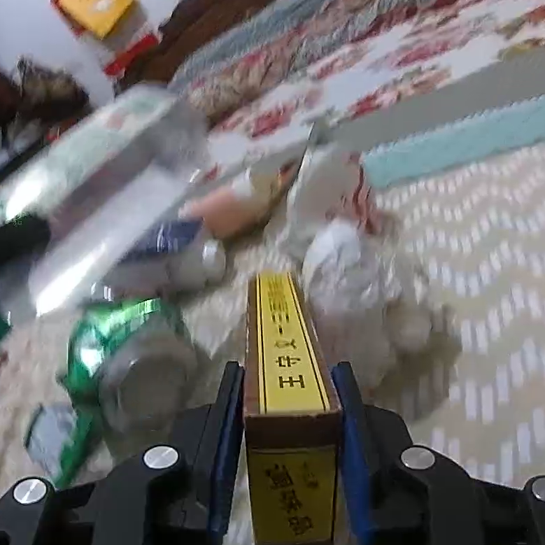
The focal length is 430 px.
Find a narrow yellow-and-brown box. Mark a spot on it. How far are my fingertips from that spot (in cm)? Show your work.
Where the fingertips would meet: pixel (288, 396), depth: about 12.9 cm
Narrow yellow-and-brown box: pixel (294, 418), depth: about 9.0 cm
Forward = object depth - fingertip depth = 9.0 - 12.9 = -3.9 cm
Right of the fingertips: about 0.1 cm
Down from the fingertips: about -0.6 cm
Distance = sqrt(forward^2 + right^2 + down^2) = sqrt((-3.9)^2 + 0.1^2 + (-0.6)^2) = 3.9 cm
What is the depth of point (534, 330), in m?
0.166
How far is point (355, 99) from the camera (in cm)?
80.6
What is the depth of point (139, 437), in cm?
24.8
